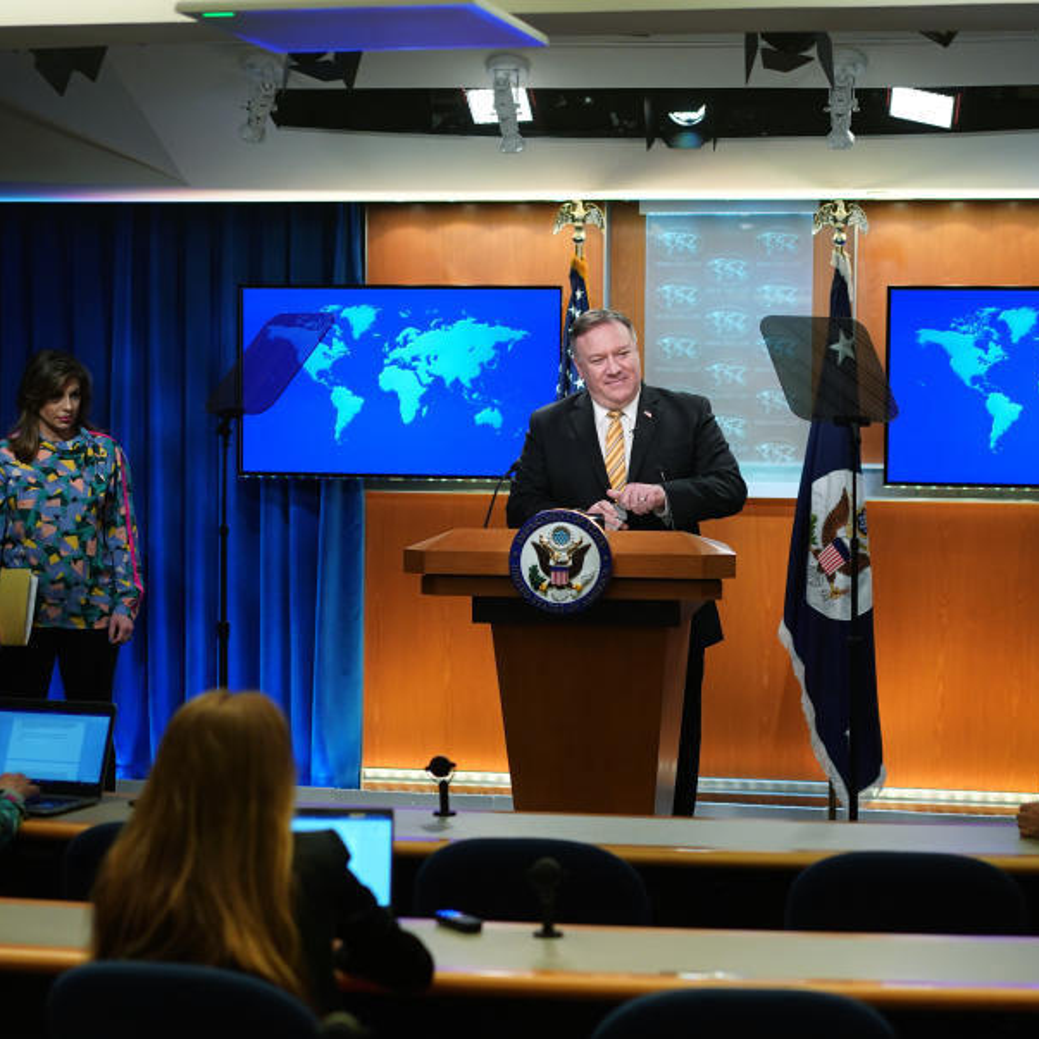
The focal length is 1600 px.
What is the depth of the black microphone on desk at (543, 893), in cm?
242.0
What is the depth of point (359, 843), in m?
2.766
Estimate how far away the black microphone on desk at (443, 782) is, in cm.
359.2
